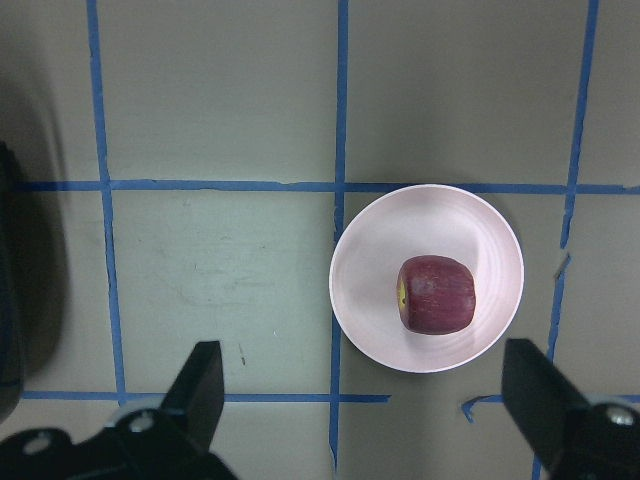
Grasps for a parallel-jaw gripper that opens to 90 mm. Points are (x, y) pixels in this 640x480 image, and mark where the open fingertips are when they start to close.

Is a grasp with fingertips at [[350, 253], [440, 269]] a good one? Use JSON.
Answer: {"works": false, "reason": "finger_hits_object"}

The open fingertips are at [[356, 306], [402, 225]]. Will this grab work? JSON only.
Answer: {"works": false, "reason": "misses"}

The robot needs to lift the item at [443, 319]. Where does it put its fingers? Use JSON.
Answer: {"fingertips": [[391, 294], [480, 291]]}

